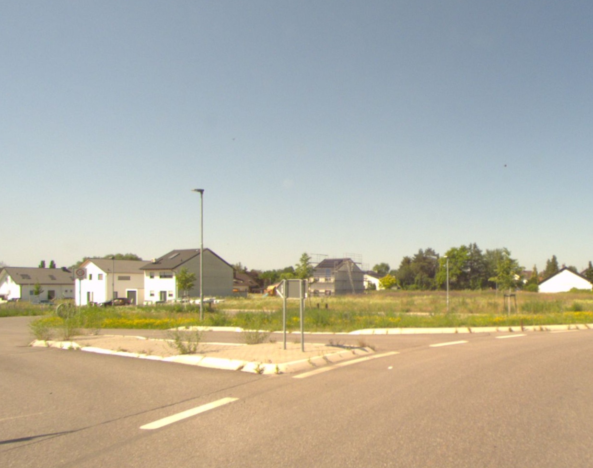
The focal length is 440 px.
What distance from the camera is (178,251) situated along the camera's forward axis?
79.8m

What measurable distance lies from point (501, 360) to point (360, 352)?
11.2ft

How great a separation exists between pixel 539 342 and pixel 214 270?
66.9 meters

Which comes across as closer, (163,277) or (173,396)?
(173,396)

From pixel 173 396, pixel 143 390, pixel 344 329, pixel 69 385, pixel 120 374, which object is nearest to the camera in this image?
pixel 173 396

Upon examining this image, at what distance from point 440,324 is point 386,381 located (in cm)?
941

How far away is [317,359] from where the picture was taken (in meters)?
9.78

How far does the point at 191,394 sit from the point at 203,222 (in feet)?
53.9

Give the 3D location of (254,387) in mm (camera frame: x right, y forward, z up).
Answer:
(-678, 8014, -2732)

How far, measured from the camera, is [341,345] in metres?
13.3

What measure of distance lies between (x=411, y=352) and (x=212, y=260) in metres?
67.1

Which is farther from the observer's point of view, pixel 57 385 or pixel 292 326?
pixel 292 326

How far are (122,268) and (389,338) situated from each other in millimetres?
76807

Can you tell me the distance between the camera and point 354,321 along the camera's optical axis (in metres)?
18.2

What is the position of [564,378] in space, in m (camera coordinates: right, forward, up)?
(4.85, 6.79, -2.59)

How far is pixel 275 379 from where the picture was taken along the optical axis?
8.36m

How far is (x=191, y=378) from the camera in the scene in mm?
9348

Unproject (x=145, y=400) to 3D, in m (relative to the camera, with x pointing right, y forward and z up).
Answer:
(-2.26, 7.61, -2.67)

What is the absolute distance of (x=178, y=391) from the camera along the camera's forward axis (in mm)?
8161

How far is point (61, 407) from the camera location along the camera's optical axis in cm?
754

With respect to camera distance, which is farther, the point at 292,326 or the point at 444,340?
the point at 292,326

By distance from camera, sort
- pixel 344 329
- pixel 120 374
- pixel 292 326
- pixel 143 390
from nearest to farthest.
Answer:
pixel 143 390 < pixel 120 374 < pixel 344 329 < pixel 292 326

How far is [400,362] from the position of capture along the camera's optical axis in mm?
9532
